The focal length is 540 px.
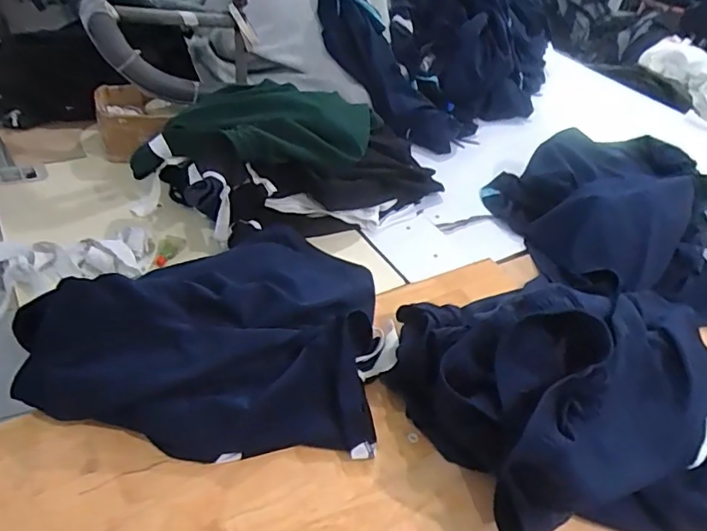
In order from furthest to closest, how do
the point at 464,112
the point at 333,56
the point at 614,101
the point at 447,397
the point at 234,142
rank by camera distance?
the point at 614,101
the point at 464,112
the point at 333,56
the point at 234,142
the point at 447,397

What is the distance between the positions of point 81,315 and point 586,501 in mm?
572

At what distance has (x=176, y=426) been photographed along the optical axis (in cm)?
57.1

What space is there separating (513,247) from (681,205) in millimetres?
317

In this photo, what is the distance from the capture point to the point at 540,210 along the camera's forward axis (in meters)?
1.039

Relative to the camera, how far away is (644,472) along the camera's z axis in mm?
578

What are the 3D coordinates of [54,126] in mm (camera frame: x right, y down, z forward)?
(-561, -261, 1006)

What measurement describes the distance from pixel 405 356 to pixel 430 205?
1.478 feet

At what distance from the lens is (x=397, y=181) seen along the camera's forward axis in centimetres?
99.5

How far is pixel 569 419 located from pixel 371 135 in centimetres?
62.7

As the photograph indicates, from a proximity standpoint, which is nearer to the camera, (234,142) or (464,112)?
(234,142)

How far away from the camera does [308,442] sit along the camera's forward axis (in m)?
0.605

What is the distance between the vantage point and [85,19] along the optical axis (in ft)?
2.564

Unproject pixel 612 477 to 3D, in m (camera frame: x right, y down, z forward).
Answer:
(0.271, 0.221, 0.561)

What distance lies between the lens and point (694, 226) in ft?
3.219

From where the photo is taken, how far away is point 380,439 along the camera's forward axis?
0.632m

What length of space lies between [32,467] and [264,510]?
9.36 inches

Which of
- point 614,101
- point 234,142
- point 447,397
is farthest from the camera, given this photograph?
point 614,101

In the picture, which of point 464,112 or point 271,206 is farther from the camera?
point 464,112

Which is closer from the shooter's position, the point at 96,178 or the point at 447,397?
the point at 447,397

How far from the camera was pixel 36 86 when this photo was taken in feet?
3.447

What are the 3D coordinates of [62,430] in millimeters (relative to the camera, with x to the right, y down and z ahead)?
(-314, 178, 580)

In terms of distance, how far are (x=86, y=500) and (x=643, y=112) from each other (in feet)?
5.648
